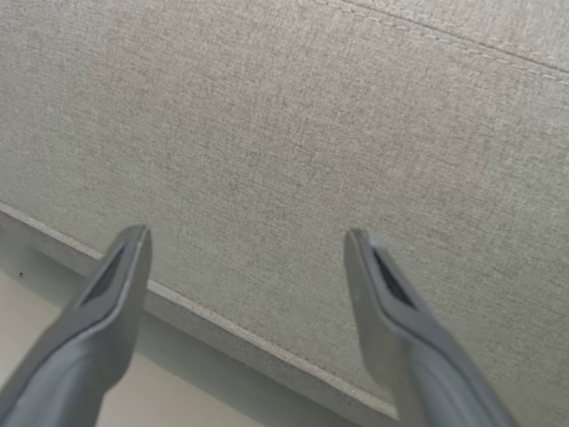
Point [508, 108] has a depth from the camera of 0.216 metres.
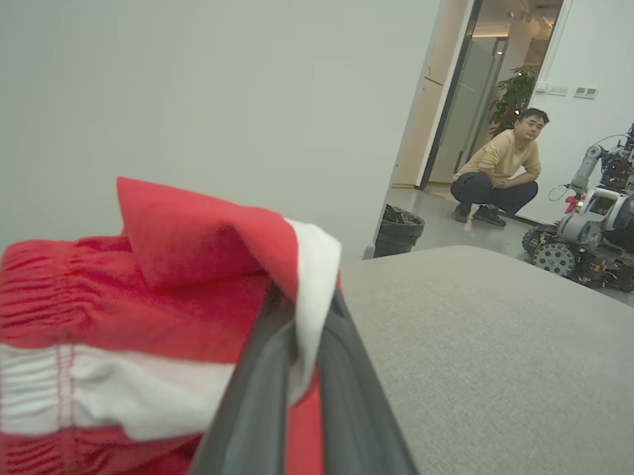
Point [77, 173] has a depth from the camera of 0.494 metres.
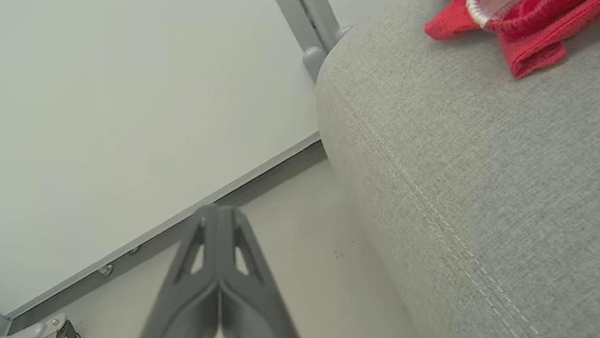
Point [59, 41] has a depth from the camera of 0.669 metres.
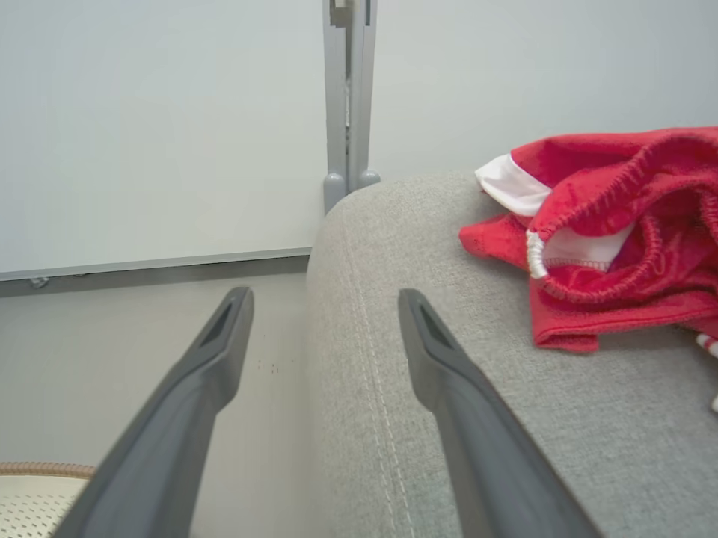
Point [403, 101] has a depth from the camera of 0.623 metres.
